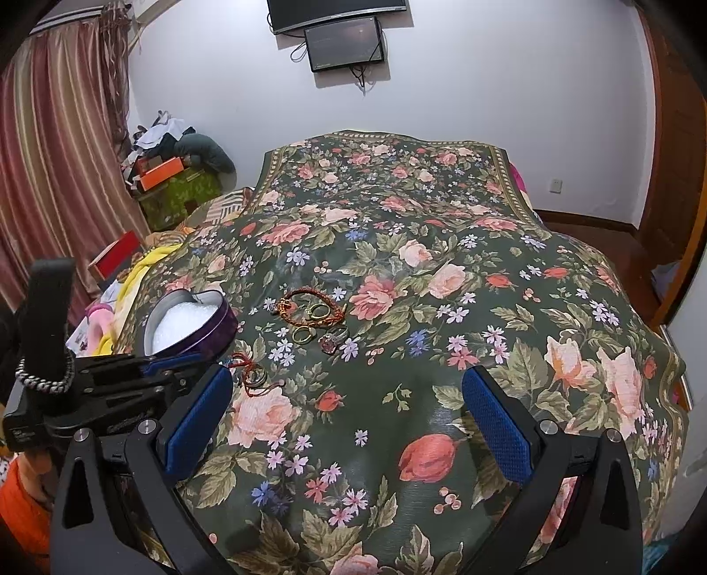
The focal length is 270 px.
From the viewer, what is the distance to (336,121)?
1356 mm

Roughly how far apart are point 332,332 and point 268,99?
1663 millimetres

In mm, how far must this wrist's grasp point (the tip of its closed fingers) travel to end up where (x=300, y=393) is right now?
87

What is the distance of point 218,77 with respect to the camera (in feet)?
3.950

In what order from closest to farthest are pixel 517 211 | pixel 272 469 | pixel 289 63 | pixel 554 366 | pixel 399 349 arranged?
pixel 554 366 < pixel 272 469 < pixel 399 349 < pixel 517 211 < pixel 289 63

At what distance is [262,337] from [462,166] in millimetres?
709

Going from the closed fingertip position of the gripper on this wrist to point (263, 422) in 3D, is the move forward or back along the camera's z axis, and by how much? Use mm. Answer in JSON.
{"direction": "forward", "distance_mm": 49}

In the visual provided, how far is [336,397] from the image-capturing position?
17.8cm

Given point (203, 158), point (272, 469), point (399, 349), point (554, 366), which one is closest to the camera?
point (554, 366)

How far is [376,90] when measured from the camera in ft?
3.887

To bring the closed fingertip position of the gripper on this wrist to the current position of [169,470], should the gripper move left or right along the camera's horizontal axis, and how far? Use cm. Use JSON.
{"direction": "left", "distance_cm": 4.9}

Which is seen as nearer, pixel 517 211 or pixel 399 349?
pixel 399 349

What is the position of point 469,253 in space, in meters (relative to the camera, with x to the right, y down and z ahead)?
(0.112, -0.035, 0.224)

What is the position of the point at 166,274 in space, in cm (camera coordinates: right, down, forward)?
(-27.7, -2.9, 36.1)

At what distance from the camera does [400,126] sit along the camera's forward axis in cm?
130.4

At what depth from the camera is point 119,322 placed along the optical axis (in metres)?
0.359

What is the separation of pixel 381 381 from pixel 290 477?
3.26 inches

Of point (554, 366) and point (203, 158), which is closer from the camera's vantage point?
point (554, 366)

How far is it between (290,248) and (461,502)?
29.1cm

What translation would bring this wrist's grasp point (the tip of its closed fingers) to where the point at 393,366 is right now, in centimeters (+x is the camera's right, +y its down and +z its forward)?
(3.0, 1.0, 3.7)

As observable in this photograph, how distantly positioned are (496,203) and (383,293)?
1.705 ft

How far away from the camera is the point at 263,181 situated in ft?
2.353

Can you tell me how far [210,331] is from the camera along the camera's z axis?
0.738ft

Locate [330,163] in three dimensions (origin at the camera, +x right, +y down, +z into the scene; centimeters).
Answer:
(-4.1, -37.3, 73.3)

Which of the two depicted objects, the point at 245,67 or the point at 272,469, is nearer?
the point at 272,469

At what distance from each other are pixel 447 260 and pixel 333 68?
4.763 feet

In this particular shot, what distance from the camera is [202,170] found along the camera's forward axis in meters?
1.507
